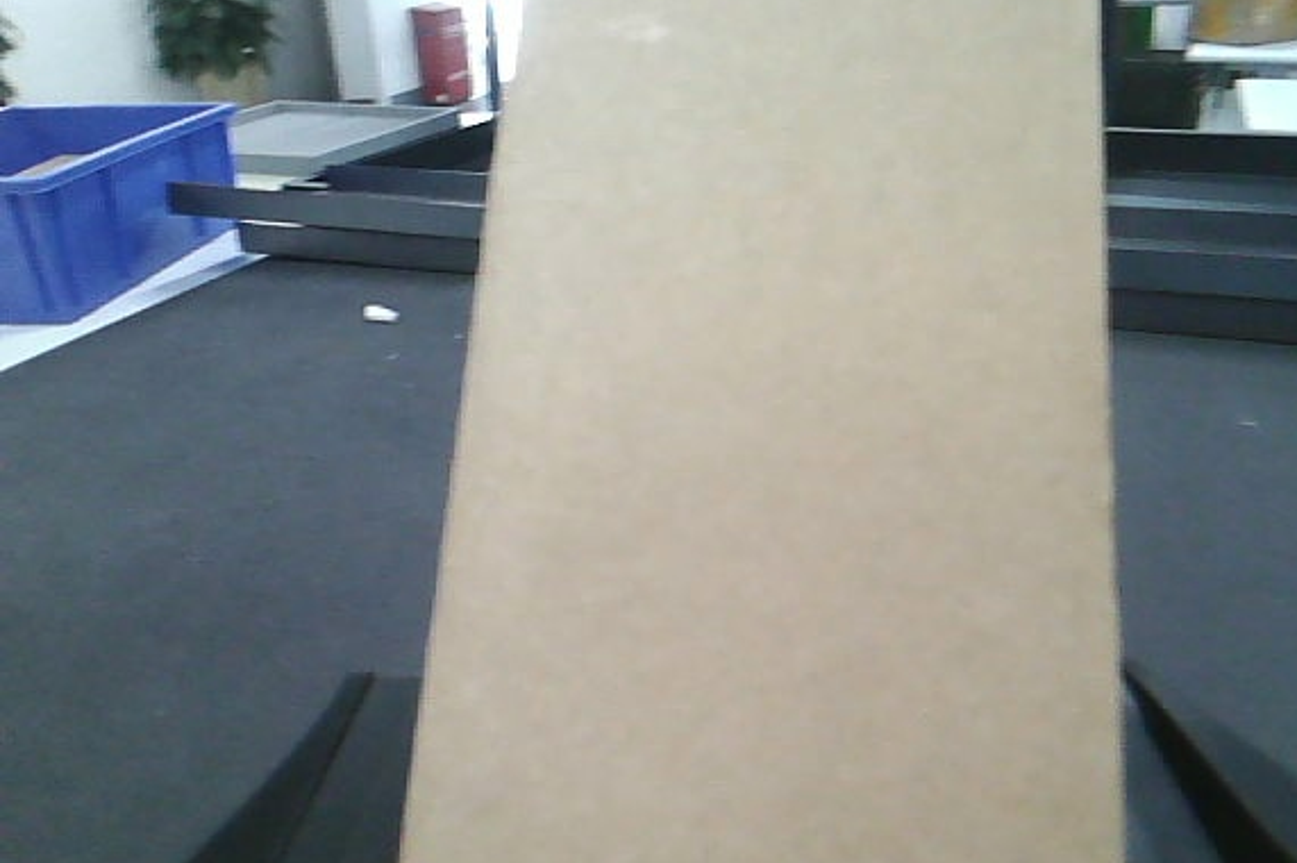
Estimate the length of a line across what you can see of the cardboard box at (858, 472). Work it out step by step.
Real span ~ 4.9 cm
Endpoints: (453, 472), (1111, 472)
Span in pixels = 1111 - 453 = 658 px
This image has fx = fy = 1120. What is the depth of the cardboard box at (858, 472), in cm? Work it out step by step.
Depth = focal length * real span / span in pixels = 1120 * 4.9 / 658 = 8.3 cm
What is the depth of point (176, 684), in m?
0.622
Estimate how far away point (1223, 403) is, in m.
0.915
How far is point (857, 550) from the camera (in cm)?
8.1
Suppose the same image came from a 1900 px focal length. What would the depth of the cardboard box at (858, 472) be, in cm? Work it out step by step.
Depth = focal length * real span / span in pixels = 1900 * 4.9 / 658 = 14.1 cm
